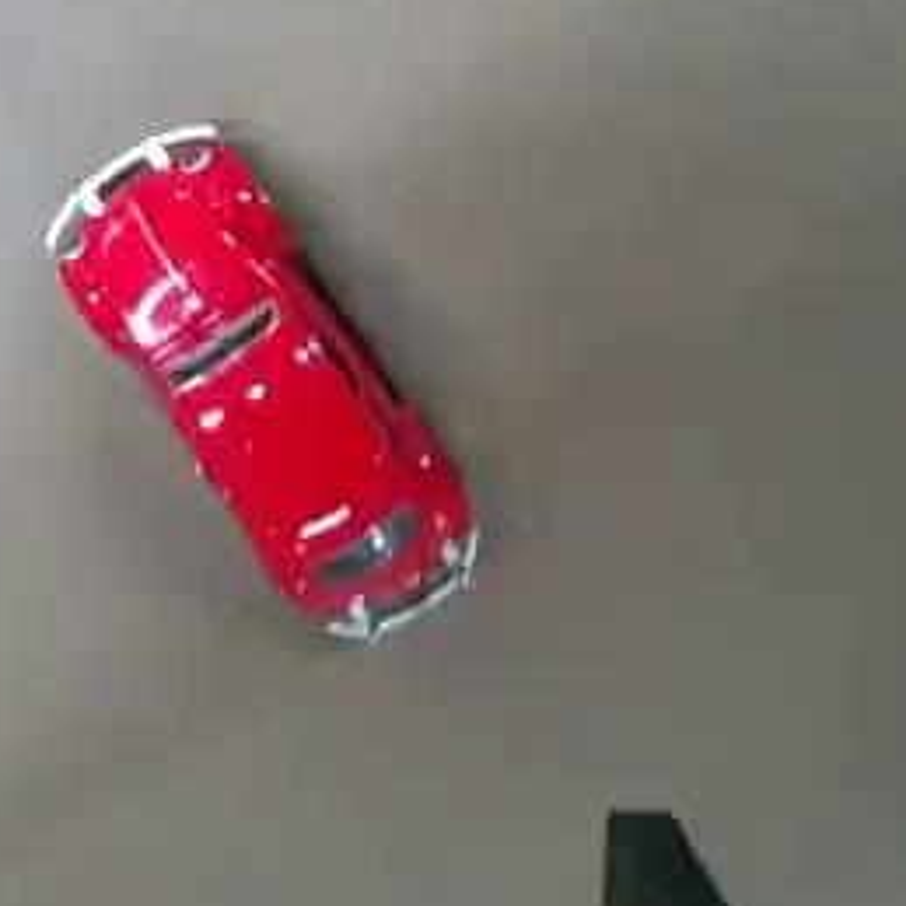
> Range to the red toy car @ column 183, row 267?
27.0 centimeters.
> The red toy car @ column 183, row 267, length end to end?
11.6 centimeters.
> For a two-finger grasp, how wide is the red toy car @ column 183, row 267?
4.0 centimeters.
